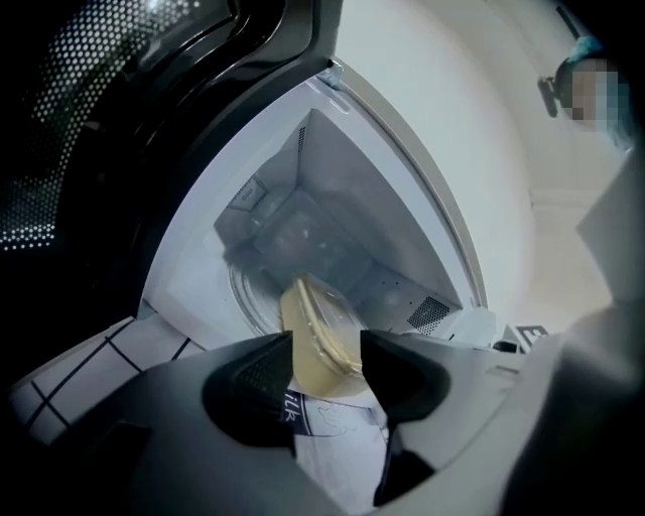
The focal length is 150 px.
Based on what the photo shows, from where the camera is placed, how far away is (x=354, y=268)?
1.325 ft

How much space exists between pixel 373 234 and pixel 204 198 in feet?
0.772

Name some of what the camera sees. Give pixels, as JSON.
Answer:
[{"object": "round glass turntable", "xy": [250, 293]}, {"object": "clear lid", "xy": [312, 312]}, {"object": "dark band", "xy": [301, 413]}]

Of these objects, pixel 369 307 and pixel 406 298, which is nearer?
pixel 406 298

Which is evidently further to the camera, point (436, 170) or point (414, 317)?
point (436, 170)

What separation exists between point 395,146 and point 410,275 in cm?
22.7

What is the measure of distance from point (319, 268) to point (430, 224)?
0.301m

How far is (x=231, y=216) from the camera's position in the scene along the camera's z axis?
0.628ft

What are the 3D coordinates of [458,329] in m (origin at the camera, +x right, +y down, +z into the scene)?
(0.197, 0.106, 0.169)

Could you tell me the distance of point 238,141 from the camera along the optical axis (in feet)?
0.228

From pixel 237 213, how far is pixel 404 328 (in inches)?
12.60

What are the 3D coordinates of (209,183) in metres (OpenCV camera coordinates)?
(-0.070, -0.045, 0.075)

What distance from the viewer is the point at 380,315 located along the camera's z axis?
27.1 centimetres

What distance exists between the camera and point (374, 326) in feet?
0.871

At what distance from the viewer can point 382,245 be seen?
10.37 inches

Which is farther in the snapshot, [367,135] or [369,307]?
[369,307]

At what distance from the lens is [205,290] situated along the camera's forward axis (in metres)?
0.114

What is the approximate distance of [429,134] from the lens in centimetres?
40.7
